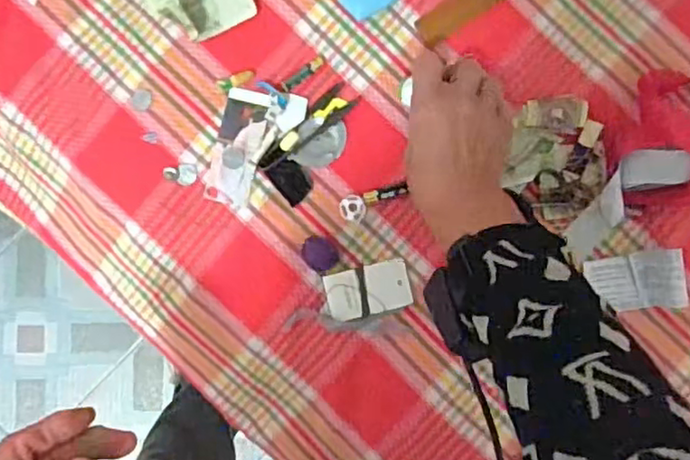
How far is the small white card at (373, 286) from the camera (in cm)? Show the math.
Endpoints: (322, 310), (412, 288)
Actual size ≈ 7.8 cm
Size in the image = √((412 − 322)² + (310 − 288)²) = 93 px
Focal length ≈ 660 px
Distance = focal length × actual size / size in the image = 660 × 7.8 / 93 = 55.4 cm
